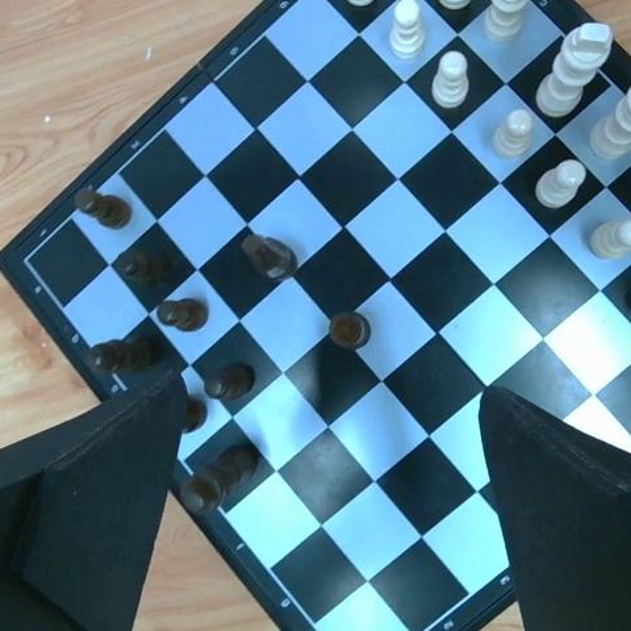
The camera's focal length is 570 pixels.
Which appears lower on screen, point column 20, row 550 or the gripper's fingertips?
Point column 20, row 550
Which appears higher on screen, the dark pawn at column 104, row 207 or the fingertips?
The dark pawn at column 104, row 207
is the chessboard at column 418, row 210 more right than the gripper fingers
Yes
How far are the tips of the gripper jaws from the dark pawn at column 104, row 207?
16.1 cm
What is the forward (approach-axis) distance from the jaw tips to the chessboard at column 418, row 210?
11.9 cm
